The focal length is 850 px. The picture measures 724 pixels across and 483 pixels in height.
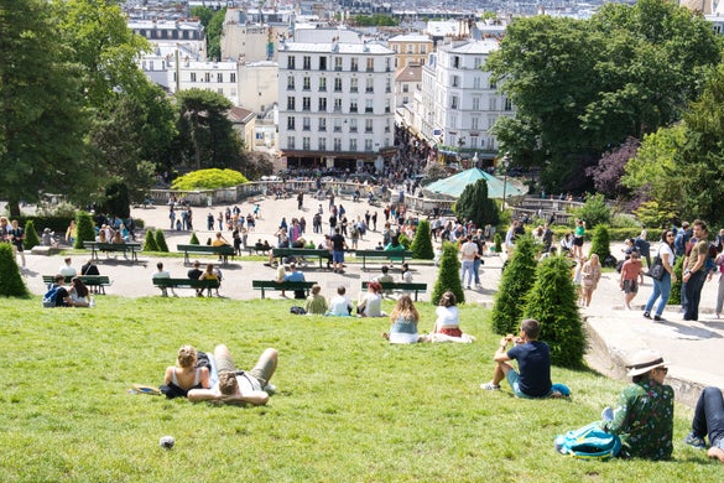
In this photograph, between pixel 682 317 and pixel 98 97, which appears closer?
pixel 682 317

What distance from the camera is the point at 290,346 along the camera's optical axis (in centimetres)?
1388

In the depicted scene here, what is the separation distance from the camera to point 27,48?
32.6 m

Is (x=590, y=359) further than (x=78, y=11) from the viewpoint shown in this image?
No

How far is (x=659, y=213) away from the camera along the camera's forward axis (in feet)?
120

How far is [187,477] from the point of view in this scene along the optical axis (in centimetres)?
830

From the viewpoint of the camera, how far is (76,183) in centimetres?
3433

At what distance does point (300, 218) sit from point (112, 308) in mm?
29083

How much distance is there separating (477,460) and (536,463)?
60 cm

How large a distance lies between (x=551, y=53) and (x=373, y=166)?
29527 millimetres

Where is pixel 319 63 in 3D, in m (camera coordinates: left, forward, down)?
(3.78, 76.67, -15.94)

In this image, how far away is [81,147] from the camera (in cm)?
3450

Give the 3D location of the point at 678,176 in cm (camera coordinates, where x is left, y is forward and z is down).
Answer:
(-1264, 3400, -259)

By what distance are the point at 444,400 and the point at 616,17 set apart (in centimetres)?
5268

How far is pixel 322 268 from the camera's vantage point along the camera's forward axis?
82.6 ft

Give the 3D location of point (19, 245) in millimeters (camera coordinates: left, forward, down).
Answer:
(9527, 23708, 121)

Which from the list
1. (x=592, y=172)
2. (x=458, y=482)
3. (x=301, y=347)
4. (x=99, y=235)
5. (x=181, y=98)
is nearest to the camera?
(x=458, y=482)

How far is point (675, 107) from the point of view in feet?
165

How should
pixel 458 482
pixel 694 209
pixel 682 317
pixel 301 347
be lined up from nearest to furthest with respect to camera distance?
pixel 458 482
pixel 301 347
pixel 682 317
pixel 694 209

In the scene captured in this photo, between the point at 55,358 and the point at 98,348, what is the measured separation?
897mm

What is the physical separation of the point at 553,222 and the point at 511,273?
30166 millimetres

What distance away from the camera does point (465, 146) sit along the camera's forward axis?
7582 centimetres

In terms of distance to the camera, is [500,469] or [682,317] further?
[682,317]
